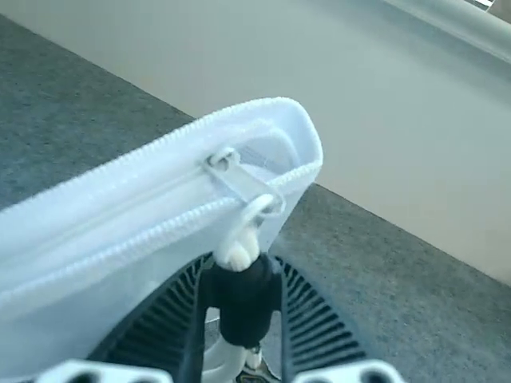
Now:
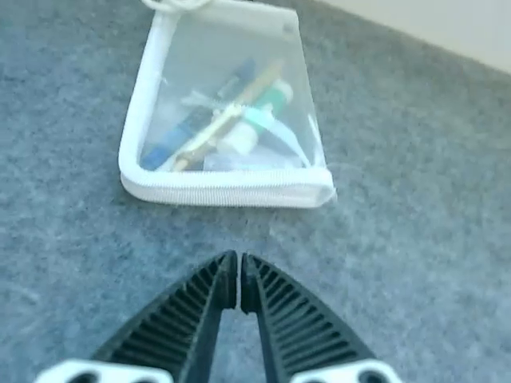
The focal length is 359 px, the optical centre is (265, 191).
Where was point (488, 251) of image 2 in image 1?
hidden
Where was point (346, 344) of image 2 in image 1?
on the gripper
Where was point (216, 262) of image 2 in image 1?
on the gripper
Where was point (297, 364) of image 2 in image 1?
on the gripper
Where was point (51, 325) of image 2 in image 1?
out of view
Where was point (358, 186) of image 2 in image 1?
hidden
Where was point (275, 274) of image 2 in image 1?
on the gripper
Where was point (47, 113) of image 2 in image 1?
out of view
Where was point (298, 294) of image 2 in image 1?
on the gripper
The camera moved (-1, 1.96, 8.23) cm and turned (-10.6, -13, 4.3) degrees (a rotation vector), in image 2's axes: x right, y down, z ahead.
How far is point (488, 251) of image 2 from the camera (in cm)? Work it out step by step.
Same point in image 1: hidden, so can't triangulate
Depth by eye ≈ 22.6 cm
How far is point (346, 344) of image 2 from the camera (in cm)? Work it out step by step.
Same point in image 1: it moves with the camera, so can't triangulate
Depth by eye ≈ 8.3 cm
